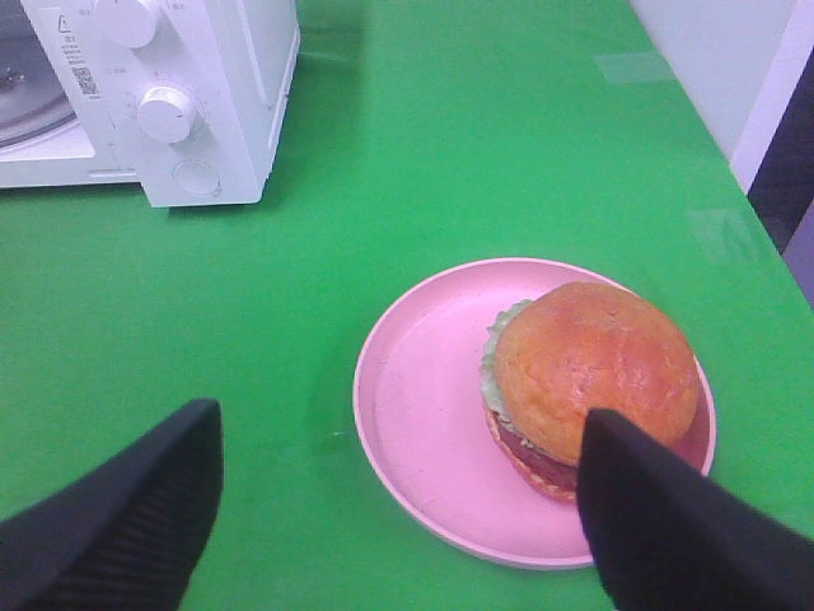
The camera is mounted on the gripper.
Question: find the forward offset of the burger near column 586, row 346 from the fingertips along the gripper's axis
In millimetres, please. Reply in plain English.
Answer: Only counting the approach direction, the burger near column 586, row 346 is forward of the fingertip plane by 179 mm.

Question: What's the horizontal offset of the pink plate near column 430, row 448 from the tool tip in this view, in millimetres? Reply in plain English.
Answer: Measured sideways from the fingers, the position of the pink plate near column 430, row 448 is 18 mm to the right.

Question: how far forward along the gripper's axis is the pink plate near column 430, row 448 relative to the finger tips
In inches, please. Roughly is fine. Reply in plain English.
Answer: Depth-wise, along the approach, the pink plate near column 430, row 448 lies in front of the fingers by 9 in.

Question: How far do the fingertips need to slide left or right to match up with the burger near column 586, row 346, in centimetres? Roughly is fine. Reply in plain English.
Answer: Seen from the wrist camera, the burger near column 586, row 346 is offset from the fingertips by 9 cm to the right.

